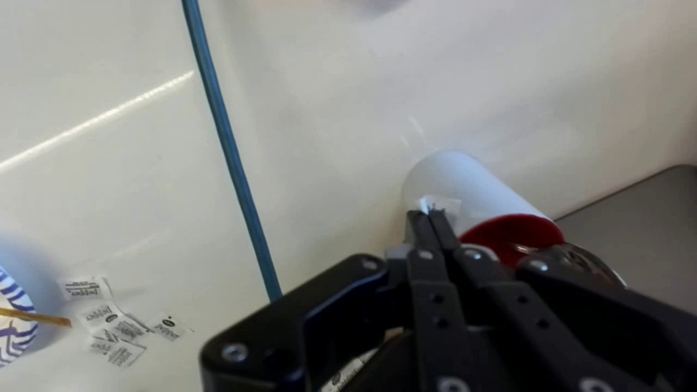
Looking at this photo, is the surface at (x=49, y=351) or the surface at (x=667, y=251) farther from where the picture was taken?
surface at (x=49, y=351)
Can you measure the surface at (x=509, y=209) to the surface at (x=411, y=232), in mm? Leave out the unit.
119
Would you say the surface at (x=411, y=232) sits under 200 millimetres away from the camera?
Yes.
